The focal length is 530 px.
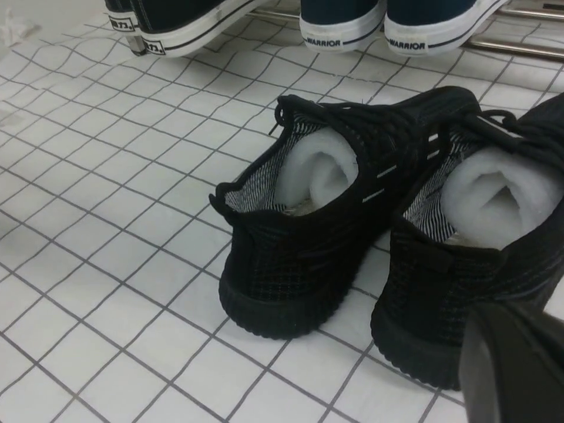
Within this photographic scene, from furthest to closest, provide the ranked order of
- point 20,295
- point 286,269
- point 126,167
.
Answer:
point 126,167
point 20,295
point 286,269

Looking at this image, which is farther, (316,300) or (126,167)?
(126,167)

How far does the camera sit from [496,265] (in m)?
0.254

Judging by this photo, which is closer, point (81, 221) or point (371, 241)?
point (371, 241)

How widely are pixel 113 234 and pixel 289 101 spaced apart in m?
0.206

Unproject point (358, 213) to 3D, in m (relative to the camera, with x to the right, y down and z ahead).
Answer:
(0.046, 0.001, 0.321)

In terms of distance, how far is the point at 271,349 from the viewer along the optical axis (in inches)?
13.28

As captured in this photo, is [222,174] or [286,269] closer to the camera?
[286,269]

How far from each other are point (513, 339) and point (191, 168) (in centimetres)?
42.3

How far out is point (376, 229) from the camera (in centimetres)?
36.4

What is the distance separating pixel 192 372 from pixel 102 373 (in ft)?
0.204

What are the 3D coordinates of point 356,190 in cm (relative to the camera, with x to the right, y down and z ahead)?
(4.4, -1.2, 31.2)

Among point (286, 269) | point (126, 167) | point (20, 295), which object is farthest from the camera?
point (126, 167)

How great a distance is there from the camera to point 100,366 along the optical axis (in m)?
0.351

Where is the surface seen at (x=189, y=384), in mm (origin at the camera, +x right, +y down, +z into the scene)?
(-57, 108, 330)

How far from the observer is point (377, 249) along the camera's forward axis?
37.6cm

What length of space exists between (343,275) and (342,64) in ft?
1.076

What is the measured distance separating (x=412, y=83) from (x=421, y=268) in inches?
12.95

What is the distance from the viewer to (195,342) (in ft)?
1.152

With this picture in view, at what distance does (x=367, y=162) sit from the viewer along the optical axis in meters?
0.319

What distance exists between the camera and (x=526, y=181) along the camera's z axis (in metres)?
0.296

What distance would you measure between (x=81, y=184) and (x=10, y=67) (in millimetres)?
340

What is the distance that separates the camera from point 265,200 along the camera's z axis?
348 mm
